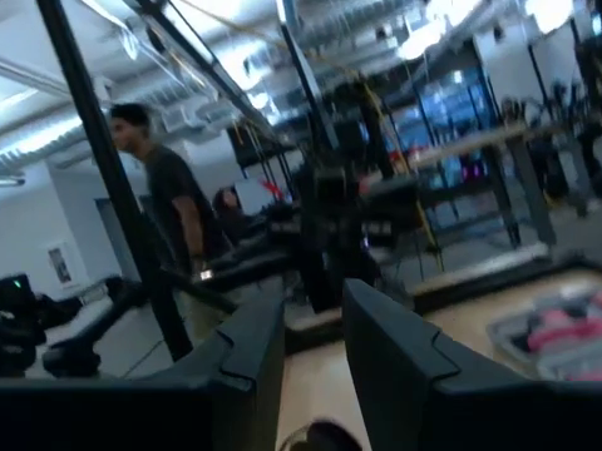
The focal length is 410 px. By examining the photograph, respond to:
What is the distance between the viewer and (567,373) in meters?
0.425

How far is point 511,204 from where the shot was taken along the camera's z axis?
3.257m

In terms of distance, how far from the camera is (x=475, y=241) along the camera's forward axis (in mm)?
3612

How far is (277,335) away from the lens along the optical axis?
0.083 meters

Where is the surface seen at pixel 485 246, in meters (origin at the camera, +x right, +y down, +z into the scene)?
(1.559, 0.176, 3.526)

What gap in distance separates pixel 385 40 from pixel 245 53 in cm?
181.4

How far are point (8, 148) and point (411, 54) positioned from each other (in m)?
4.905

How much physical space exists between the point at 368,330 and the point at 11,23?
4.272m

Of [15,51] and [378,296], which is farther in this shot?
[15,51]

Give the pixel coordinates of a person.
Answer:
(166,188)

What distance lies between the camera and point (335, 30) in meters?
4.735

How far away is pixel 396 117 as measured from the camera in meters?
4.994

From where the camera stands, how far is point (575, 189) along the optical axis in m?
4.152

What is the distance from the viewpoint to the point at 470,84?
16.306 ft

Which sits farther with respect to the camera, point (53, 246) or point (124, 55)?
point (53, 246)

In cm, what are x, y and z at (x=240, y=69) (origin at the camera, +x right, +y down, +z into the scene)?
(-71.2, -181.5, 469.2)

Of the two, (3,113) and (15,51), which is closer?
(15,51)

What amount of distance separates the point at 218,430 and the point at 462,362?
42 millimetres
